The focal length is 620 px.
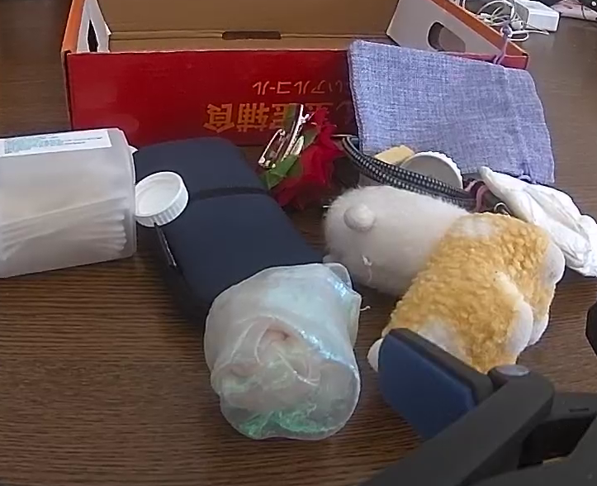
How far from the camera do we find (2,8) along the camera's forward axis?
0.63m

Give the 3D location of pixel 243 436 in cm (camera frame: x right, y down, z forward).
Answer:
(-2.0, 7.7, 23.7)

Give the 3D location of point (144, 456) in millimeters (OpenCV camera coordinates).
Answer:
(-56, 83, 223)

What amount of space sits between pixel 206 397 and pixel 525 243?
152 millimetres

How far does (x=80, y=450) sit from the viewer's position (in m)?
0.22

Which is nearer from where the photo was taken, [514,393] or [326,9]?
[514,393]

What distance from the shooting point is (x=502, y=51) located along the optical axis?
448 mm

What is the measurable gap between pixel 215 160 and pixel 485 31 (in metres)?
0.27

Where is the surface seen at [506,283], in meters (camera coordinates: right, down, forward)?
(0.083, 0.017, 0.235)

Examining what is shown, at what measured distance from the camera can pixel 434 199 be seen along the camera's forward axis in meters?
0.30

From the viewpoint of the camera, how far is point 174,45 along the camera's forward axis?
0.55m

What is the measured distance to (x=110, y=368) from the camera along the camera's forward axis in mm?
254

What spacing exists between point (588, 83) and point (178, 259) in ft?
1.76

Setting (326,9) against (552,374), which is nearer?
(552,374)

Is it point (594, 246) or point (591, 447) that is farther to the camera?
point (594, 246)

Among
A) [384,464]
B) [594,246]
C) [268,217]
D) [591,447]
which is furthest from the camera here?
[594,246]

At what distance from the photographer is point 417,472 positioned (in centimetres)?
7.4

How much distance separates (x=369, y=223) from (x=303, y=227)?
0.07 m

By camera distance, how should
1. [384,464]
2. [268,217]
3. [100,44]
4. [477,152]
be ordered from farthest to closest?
[100,44] → [477,152] → [268,217] → [384,464]

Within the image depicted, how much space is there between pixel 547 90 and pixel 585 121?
6.5cm

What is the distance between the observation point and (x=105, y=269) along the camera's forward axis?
0.30 metres

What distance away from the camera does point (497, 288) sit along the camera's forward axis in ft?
0.75

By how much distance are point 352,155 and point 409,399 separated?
0.724 feet
